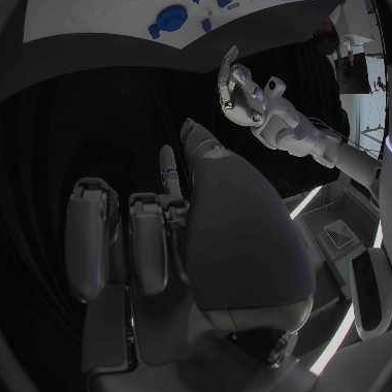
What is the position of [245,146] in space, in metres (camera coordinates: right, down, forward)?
(0.415, -0.327, 1.067)

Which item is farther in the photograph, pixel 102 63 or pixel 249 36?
pixel 249 36

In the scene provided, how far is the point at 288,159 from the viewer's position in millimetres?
1080

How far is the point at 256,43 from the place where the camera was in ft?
1.315

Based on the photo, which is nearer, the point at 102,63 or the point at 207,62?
the point at 102,63

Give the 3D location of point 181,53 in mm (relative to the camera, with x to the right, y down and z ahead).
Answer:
(-55, -384, 365)

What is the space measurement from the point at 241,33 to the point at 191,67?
301 mm

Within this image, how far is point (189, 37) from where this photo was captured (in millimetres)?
277

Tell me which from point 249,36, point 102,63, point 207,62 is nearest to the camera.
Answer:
point 102,63

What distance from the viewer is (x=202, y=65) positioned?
0.574 metres

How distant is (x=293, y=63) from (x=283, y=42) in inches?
26.60

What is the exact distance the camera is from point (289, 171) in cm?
112.3

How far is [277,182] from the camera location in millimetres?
1174

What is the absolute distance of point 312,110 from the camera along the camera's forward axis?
0.901m

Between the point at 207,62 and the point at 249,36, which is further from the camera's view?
the point at 207,62

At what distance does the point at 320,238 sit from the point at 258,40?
2928mm

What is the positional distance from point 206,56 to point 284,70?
34.83 inches

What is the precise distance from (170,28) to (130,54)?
136mm

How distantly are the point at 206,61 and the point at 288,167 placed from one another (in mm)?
1054

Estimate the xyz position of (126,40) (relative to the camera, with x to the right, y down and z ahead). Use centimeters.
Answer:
(-15.2, -25.8, 19.5)

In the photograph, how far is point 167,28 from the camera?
0.614 feet

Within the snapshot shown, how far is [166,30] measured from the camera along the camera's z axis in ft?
0.629

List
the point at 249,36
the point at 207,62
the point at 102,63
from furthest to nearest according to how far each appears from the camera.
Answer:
1. the point at 207,62
2. the point at 249,36
3. the point at 102,63
